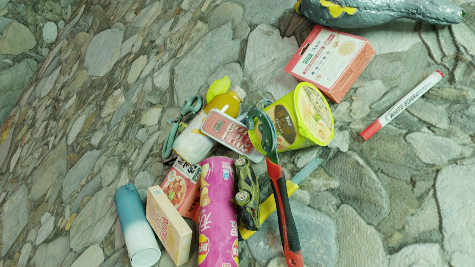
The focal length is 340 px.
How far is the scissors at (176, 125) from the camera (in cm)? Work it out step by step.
Edges: (201, 95), (161, 157)
True size parallel to the image plane ≈ 17.6 cm
Size in pixels = √((201 − 161)² + (157 − 95)²) = 74 px
Depth = focal length × true size / size in pixels = 340 × 17.6 / 74 = 80.9 cm
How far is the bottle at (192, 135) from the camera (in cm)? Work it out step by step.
Edges: (241, 88), (181, 158)
True size parallel to the image plane ≈ 19.1 cm
Size in pixels = √((241 − 181)² + (158 − 88)²) = 92 px
Depth = focal length × true size / size in pixels = 340 × 19.1 / 92 = 70.6 cm
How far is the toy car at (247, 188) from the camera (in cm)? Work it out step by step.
Edges: (245, 156), (247, 229)
True size parallel to the image plane ≈ 12.9 cm
Size in pixels = √((247 − 245)² + (229 − 156)²) = 73 px
Depth = focal length × true size / size in pixels = 340 × 12.9 / 73 = 60.1 cm
